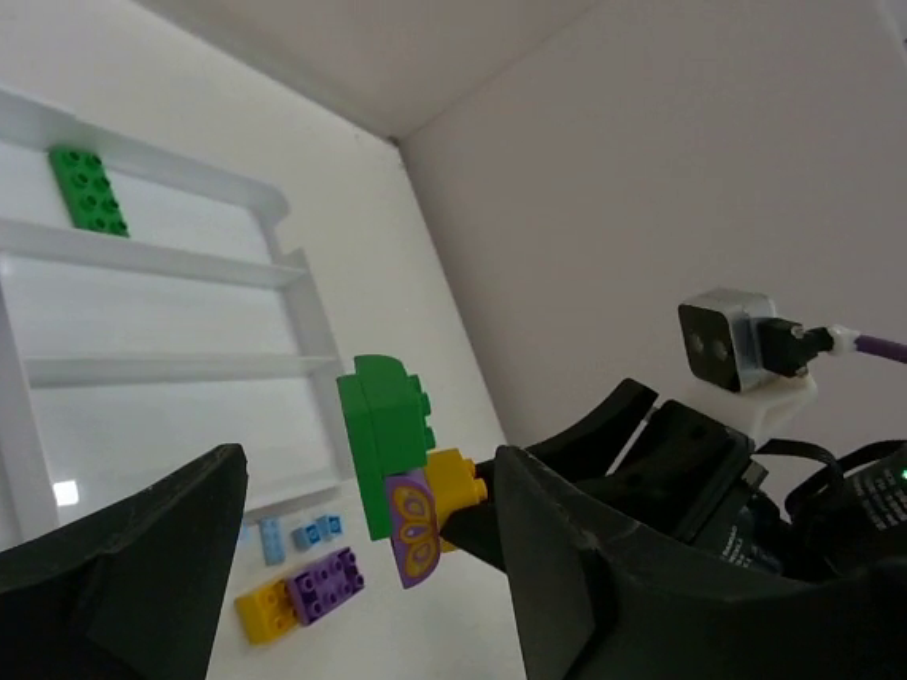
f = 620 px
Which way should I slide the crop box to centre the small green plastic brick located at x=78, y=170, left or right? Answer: left
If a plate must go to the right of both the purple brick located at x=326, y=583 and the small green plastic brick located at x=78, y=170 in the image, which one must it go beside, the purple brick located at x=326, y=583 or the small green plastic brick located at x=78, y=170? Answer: the purple brick
